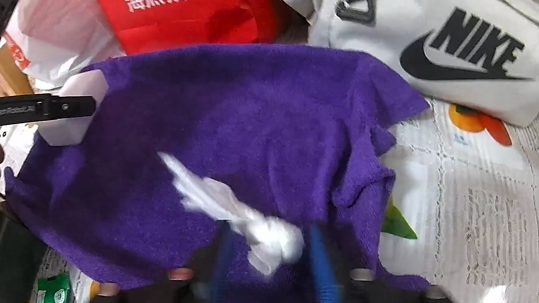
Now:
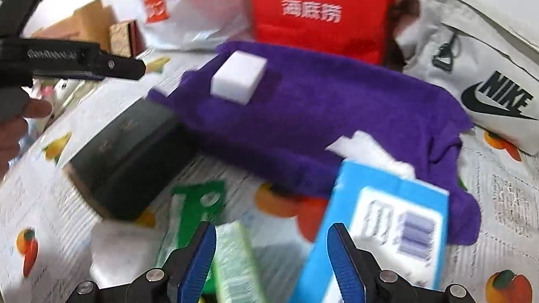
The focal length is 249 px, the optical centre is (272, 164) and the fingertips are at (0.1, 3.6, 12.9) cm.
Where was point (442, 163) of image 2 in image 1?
[358, 211]
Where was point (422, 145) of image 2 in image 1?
[323, 172]
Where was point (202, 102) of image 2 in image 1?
[50, 163]
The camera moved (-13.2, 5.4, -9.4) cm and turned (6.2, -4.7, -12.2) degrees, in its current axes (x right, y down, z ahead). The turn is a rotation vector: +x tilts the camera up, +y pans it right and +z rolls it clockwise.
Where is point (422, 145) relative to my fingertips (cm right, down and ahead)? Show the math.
Same point in image 1: (323, 172)
Lens distortion: too large to triangulate
Depth by eye ≈ 24.5 cm
Right of the camera ≈ 17.1 cm
Down from the camera ≈ -2.1 cm
From the fingertips = (right, down, depth) − fingertips = (17.1, -2.1, 24.5) − (0.1, 3.6, 12.9) = (17.0, -5.7, 11.6) cm
Between the fingers? no
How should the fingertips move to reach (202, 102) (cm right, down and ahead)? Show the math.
Same point in image 1: (50, 163)
Lens distortion: too large to triangulate
Depth by eye ≈ 31.0 cm
Right of the camera ≈ -9.2 cm
Down from the camera ≈ -8.1 cm
From the fingertips = (right, down, depth) − fingertips = (-9.2, -8.1, 31.0) − (0.1, 3.6, 12.9) = (-9.3, -11.7, 18.1) cm
Between the fingers? no
